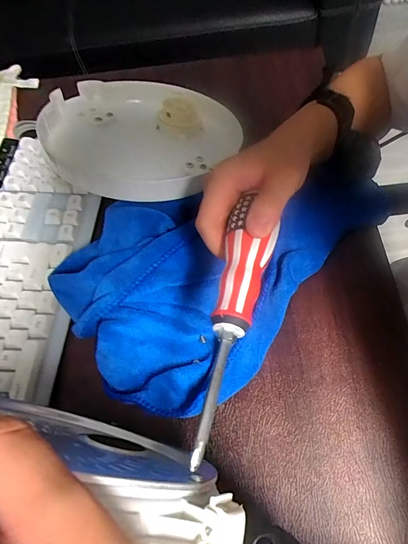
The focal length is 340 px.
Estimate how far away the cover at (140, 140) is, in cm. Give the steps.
Endpoints: (36, 133), (243, 133)
Actual span ≈ 22.4 cm
Span in the image = 243 - 36 = 207 px
Depth = focal length * actual span / span in the image = 340 * 22.4 / 207 = 36.8 cm
